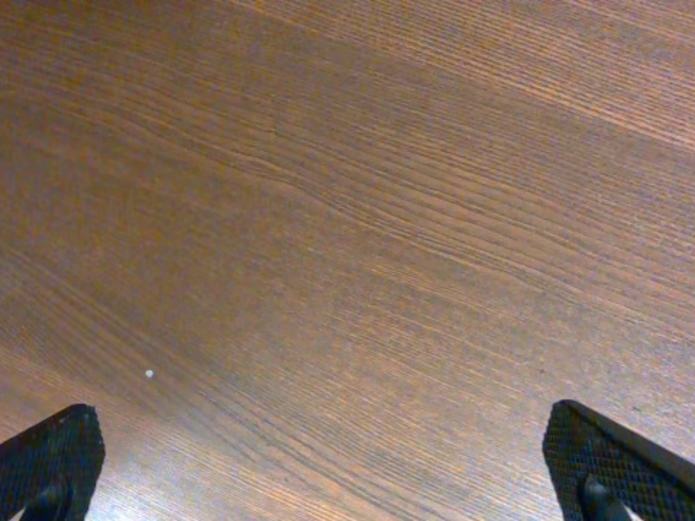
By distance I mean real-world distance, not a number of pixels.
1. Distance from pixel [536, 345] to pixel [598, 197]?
Around 9.3 cm.
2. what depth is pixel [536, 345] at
Estimated at 28.2 cm.
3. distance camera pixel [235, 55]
Somewhere near 30.7 cm.
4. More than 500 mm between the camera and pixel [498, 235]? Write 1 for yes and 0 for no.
0
